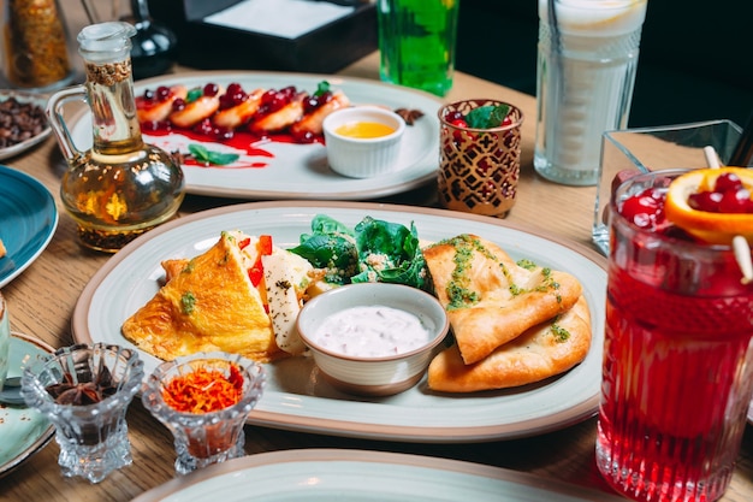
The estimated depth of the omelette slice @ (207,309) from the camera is 84 cm.
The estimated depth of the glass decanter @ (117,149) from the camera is 95 cm.
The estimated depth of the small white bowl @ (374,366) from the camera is 77 cm.
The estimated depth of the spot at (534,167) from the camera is 111 cm.
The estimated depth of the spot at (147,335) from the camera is 84 cm.
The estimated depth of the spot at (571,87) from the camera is 105 cm.
